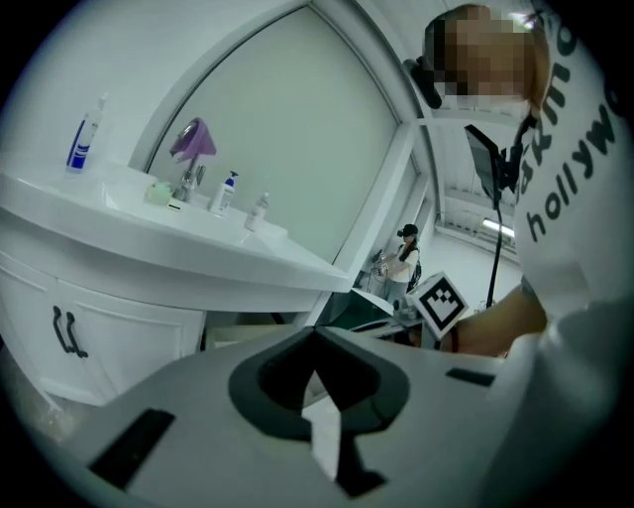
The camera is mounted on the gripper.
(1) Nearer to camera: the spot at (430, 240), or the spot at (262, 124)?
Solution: the spot at (262, 124)
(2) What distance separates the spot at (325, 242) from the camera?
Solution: 1.32 m
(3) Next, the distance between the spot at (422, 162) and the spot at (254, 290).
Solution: 2.67 m
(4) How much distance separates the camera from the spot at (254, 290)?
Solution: 0.28 m
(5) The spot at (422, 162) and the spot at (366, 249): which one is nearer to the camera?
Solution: the spot at (366, 249)
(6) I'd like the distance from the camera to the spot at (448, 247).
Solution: 3.13 m
